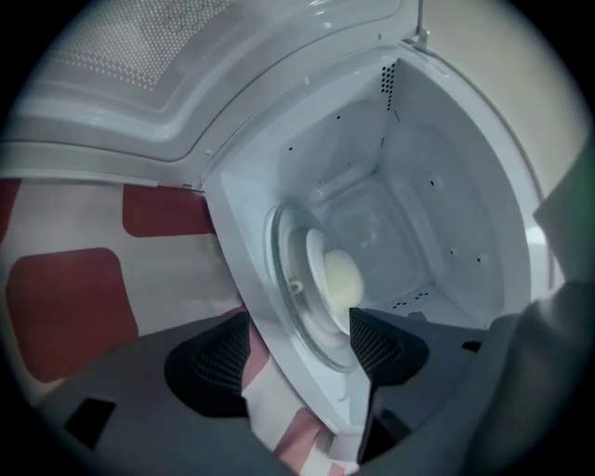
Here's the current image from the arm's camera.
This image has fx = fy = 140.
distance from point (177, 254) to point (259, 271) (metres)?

0.071 m

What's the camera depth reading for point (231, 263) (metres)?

0.107 m

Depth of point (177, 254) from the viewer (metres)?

0.092 m

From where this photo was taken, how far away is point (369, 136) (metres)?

0.153 m

